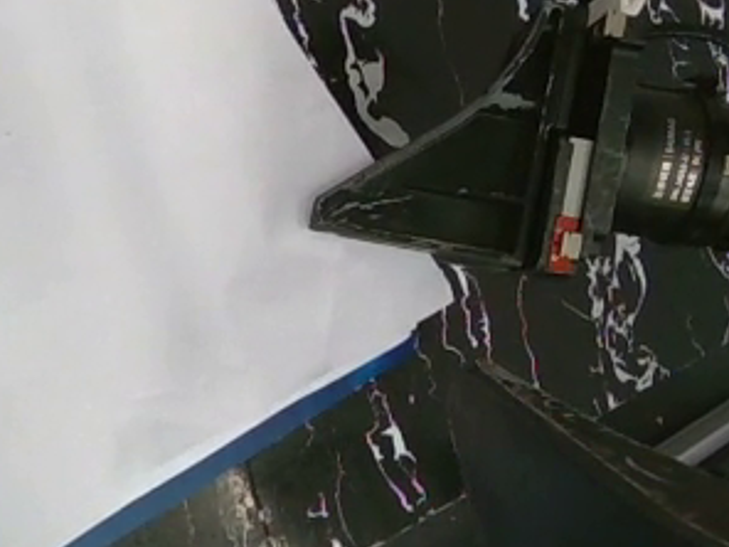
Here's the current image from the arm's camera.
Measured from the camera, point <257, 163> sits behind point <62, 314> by 6 centimetres.
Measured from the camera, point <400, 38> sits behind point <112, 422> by 12 centimetres.
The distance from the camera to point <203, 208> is 38 centimetres.
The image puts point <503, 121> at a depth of 38 centimetres.
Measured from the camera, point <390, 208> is 38 centimetres away.
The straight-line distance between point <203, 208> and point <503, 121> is 12 centimetres.
